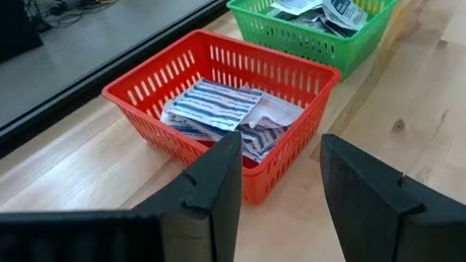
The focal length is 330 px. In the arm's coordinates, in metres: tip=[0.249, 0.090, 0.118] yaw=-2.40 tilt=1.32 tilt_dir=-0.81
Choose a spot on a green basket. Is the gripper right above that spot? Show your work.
Green basket: pixel (269, 31)
Going straight down, the gripper lands: below the image
Error right in the image: about 0.000 m
Error up in the image: about 0.234 m
Image right, in the arm's axes = (cos(yaw), sin(yaw)) = (cos(-2.40), sin(-2.40)) = (-0.737, -0.675)
Image up, in the arm's axes = (-sin(yaw), cos(yaw)) = (0.675, -0.737)
Move = error right * image right + error up * image up = 0.000 * (-0.737, -0.675) + 0.234 * (0.675, -0.737) = (0.158, -0.172) m
New position = tip + move = (0.249, 0.090) + (0.158, -0.172) = (0.407, -0.082) m
Distance to move = sqrt(0.158^2 + (-0.172)^2) = 0.234 m
Lined up (within 0.02 m)? 0.234 >= 0.02, so no
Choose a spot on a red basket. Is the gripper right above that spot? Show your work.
Red basket: pixel (208, 56)
Going straight down, the gripper lands: below the image
Error right in the image: about -0.060 m
Error up in the image: about 0.203 m
Image right, in the arm's axes = (cos(yaw), sin(yaw)) = (cos(-2.40), sin(-2.40)) = (-0.737, -0.675)
Image up, in the arm's axes = (-sin(yaw), cos(yaw)) = (0.675, -0.737)
Move = error right * image right + error up * image up = -0.060 * (-0.737, -0.675) + 0.203 * (0.675, -0.737) = (0.181, -0.109) m
New position = tip + move = (0.249, 0.090) + (0.181, -0.109) = (0.430, -0.019) m
Distance to move = sqrt(0.181^2 + (-0.109)^2) = 0.211 m
Lined up (within 0.02 m)? 0.211 >= 0.02, so no
